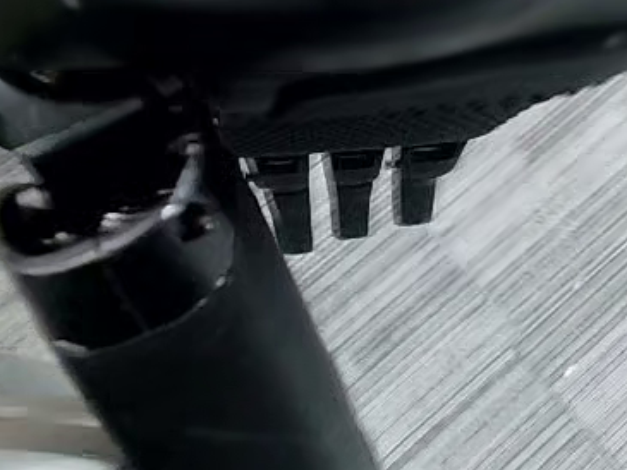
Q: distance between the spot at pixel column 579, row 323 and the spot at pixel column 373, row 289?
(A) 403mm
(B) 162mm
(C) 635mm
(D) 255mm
D
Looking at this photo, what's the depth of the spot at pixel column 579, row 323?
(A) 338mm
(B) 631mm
B
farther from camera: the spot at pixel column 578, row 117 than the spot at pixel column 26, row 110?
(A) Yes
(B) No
A
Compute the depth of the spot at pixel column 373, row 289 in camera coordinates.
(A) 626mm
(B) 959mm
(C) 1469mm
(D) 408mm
A
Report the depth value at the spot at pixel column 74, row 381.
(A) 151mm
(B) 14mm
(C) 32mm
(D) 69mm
D
